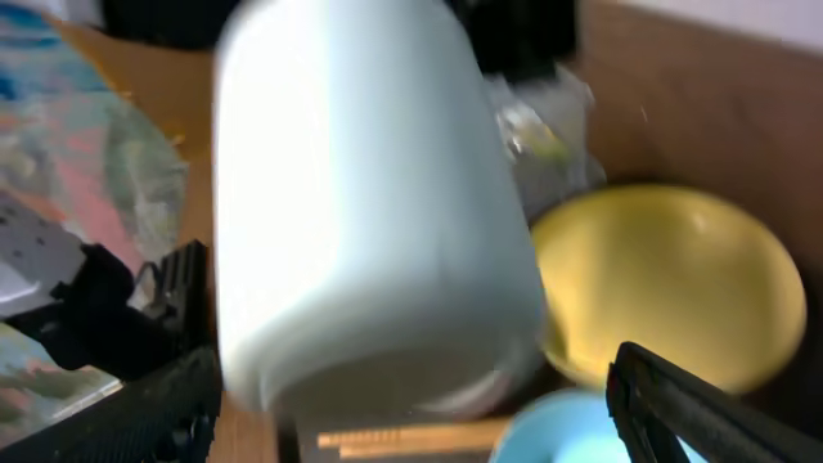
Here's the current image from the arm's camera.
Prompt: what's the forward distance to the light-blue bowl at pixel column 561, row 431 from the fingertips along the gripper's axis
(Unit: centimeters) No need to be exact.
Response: 11 centimeters.

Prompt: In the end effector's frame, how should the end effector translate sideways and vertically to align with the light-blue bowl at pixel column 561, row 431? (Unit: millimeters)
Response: 92 millimeters to the right, 144 millimeters down.

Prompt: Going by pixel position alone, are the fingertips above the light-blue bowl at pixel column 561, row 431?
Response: Yes.

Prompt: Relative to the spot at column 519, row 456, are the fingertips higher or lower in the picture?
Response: Higher.

